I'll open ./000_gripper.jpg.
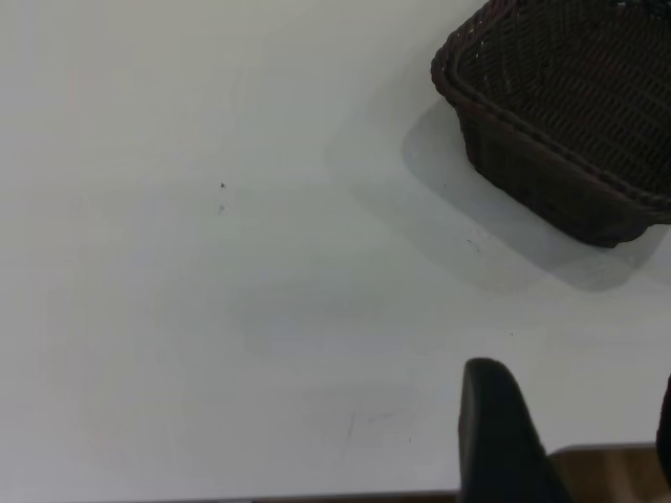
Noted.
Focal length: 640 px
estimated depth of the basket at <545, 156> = 41.8 centimeters.
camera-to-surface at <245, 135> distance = 52.9 centimeters.
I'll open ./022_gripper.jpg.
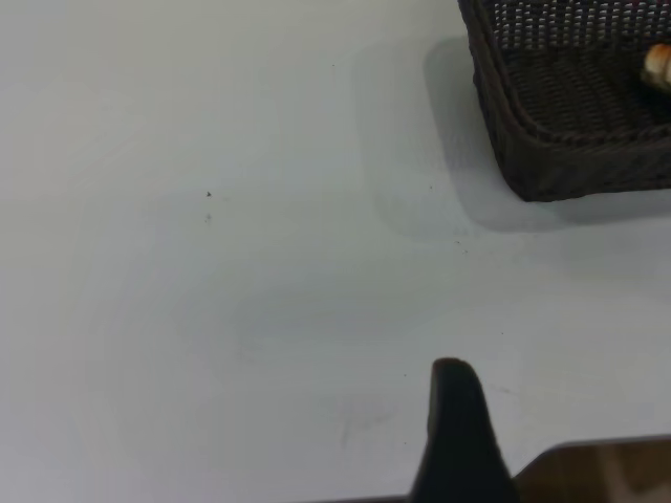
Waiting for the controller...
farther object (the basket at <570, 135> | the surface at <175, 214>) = The surface at <175, 214>.
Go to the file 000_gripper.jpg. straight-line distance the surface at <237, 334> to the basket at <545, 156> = 24.1 centimeters.
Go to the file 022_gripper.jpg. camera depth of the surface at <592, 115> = 53.4 centimeters.
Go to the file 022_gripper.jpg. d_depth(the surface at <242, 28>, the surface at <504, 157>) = 10.5 centimeters.
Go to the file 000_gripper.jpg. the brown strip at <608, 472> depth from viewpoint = 41.5 centimeters.
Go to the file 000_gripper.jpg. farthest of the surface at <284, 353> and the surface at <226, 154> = The surface at <226, 154>.
